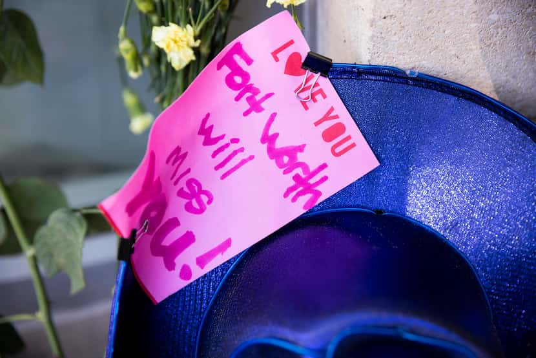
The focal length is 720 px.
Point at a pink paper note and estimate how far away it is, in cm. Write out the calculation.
Location: (236, 161)
Edge pixels: (133, 269), (311, 75)
Size in pixels = √((311 − 133)² + (269 − 75)²) = 263 px
Physical size ≈ 18.8 cm
Distance from the camera = focal length × physical size ÷ size in pixels = 720 × 18.8 ÷ 263 = 51.5 cm
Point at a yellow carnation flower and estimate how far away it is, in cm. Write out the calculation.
Location: (175, 43)
Edge pixels: (159, 26), (192, 60)
Size in pixels = √((192 − 159)² + (60 − 26)²) = 47 px
Physical size ≈ 3.5 cm
Distance from the camera = focal length × physical size ÷ size in pixels = 720 × 3.5 ÷ 47 = 53.6 cm
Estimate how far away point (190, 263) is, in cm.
51.2
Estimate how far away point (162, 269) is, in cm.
50.7
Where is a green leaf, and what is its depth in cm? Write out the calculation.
Location: (62, 245)
Edge pixels: (59, 209), (71, 293)
Size in pixels = √((71 − 59)² + (293 − 209)²) = 85 px
Physical size ≈ 7.6 cm
Distance from the camera = focal length × physical size ÷ size in pixels = 720 × 7.6 ÷ 85 = 64.4 cm
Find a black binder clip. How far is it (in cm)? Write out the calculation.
Location: (314, 68)
Edge pixels: (300, 100), (321, 55)
Size in pixels = √((321 − 300)² + (100 − 55)²) = 50 px
Physical size ≈ 3.5 cm
Distance from the camera = focal length × physical size ÷ size in pixels = 720 × 3.5 ÷ 50 = 50.4 cm
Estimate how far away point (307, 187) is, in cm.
52.6
